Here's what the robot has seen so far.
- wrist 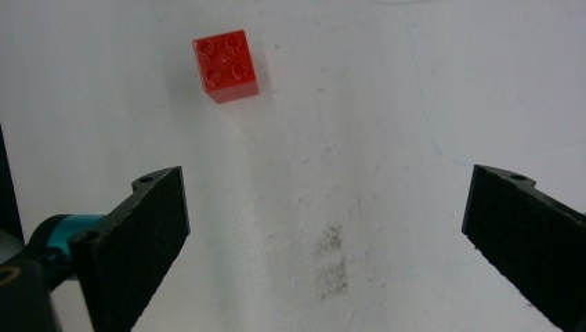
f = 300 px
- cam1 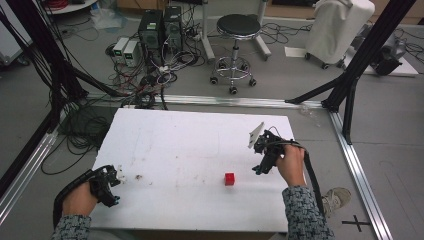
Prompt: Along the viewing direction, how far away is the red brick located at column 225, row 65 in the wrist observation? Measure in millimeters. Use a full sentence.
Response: The range from the camera to the red brick located at column 225, row 65 in the wrist observation is 176 millimetres.

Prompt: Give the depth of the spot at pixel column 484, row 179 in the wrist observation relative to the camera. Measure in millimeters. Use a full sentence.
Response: The range from the camera to the spot at pixel column 484, row 179 in the wrist observation is 90 millimetres.

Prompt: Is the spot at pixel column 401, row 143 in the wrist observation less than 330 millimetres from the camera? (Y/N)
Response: Y

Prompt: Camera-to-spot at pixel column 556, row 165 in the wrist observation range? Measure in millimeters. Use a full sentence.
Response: The estimated depth of the spot at pixel column 556, row 165 in the wrist observation from the camera is 238 millimetres.

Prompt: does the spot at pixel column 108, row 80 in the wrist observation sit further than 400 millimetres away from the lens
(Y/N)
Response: N

